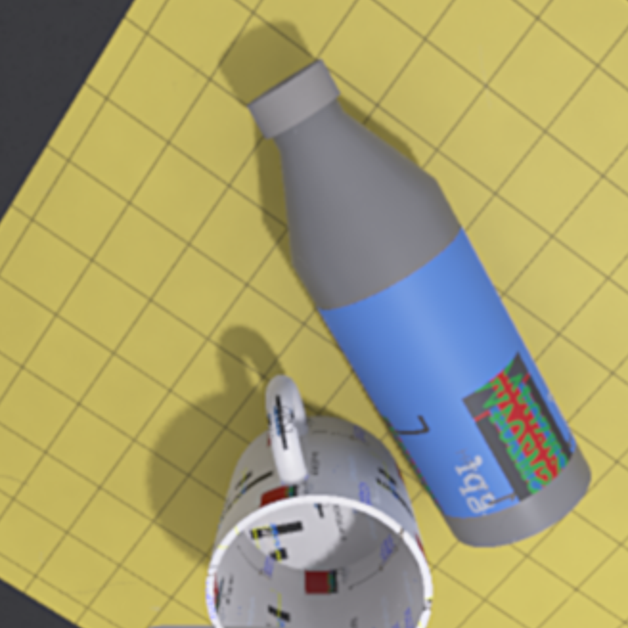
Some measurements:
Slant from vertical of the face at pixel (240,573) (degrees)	3°
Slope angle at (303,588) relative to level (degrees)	87°
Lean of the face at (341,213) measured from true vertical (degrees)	65°
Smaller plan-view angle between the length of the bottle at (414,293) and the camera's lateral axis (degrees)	60°
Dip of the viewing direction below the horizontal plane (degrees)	73°
